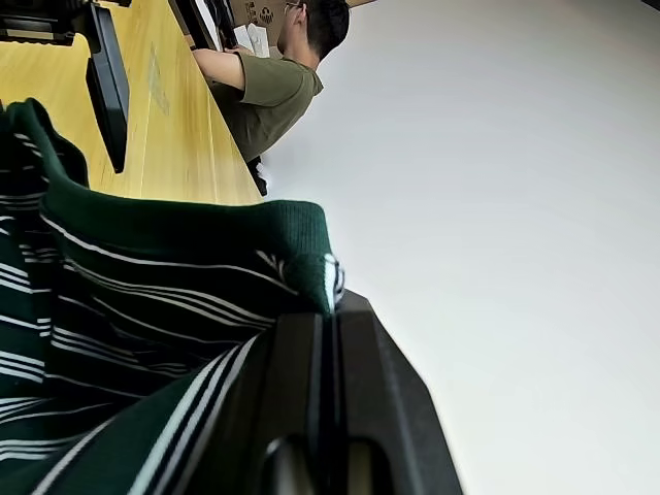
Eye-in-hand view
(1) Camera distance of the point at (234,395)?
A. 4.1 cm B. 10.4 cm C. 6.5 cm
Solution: C
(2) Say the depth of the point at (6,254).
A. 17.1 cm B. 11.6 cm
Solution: A
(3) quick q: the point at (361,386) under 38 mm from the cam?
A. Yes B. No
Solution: B
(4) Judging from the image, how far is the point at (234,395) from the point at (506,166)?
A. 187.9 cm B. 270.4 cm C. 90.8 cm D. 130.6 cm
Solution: D
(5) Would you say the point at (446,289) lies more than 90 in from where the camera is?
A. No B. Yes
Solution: A
